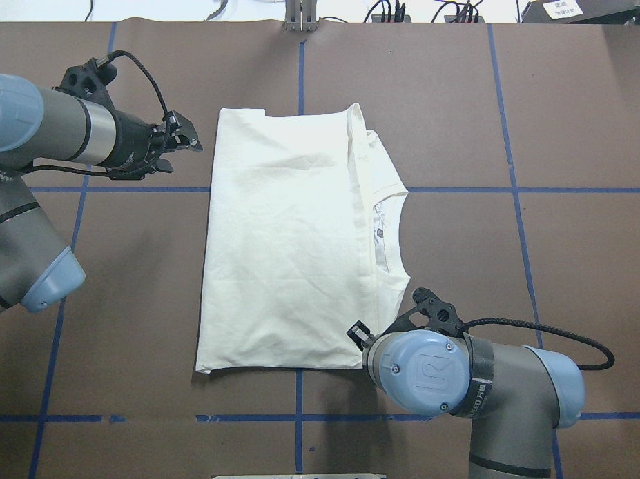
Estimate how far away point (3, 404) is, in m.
0.758
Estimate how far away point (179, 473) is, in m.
0.728
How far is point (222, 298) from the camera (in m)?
0.800
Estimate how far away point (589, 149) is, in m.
0.936
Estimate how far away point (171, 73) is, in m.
0.988
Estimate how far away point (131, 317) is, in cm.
81.4
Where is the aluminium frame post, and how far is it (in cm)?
(300, 16), 99.2 cm
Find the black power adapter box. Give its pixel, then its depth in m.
(536, 12), 1.122 m
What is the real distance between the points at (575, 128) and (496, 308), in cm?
41.3
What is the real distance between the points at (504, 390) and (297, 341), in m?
0.388
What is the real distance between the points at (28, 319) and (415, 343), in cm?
67.5
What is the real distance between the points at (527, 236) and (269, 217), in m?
0.464
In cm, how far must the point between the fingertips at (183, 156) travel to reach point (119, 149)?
16.9
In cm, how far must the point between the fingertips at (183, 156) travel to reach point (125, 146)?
17.0
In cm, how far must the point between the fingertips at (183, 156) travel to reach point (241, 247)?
18.3
